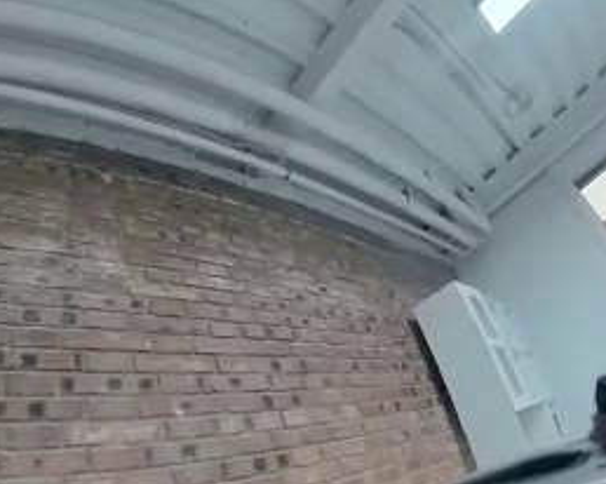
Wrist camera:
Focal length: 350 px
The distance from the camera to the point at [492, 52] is 79.0 in.
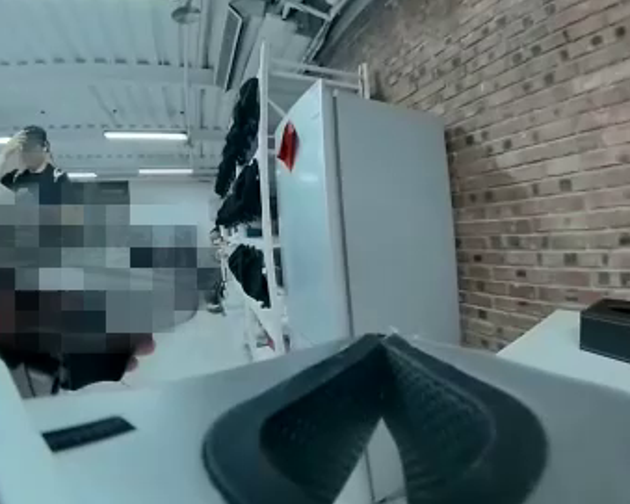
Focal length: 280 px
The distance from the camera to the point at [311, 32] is 69.4 in.
